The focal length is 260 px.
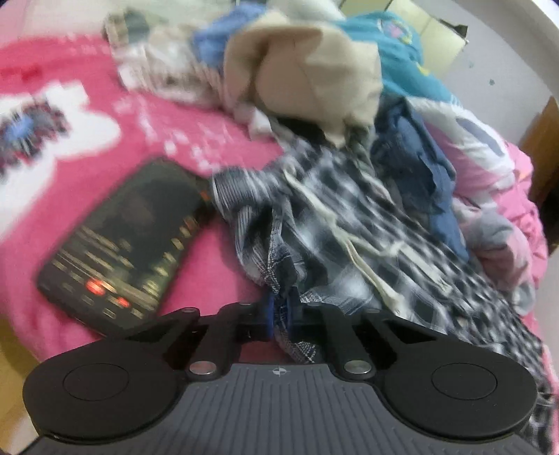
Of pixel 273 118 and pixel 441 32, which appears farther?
pixel 441 32

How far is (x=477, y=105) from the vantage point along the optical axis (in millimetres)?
1734

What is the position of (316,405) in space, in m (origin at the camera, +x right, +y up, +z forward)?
(0.008, -0.039, 0.049)

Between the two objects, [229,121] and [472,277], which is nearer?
[229,121]

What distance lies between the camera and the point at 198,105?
378 mm

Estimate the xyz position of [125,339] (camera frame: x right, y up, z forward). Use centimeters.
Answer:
(-4.9, -3.5, 6.8)

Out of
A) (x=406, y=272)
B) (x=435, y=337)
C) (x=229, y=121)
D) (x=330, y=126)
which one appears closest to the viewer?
(x=435, y=337)

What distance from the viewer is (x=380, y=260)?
0.899 ft

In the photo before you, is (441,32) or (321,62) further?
(441,32)

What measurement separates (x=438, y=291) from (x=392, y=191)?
271 mm

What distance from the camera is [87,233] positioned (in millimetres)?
125

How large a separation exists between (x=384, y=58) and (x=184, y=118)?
48.6cm

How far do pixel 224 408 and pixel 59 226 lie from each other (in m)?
0.149

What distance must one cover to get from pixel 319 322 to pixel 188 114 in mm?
347

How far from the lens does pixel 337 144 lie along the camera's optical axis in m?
0.457

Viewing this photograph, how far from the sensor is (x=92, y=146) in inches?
7.12

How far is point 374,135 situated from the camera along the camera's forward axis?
0.483m

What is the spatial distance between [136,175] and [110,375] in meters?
0.168

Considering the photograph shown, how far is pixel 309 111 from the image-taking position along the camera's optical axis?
0.397 meters

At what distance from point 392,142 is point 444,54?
190.5 cm

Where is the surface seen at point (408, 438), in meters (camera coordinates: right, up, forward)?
(0.026, -0.042, 0.035)

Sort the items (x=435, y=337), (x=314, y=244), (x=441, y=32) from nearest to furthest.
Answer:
(x=435, y=337)
(x=314, y=244)
(x=441, y=32)

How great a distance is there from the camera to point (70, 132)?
0.581 ft
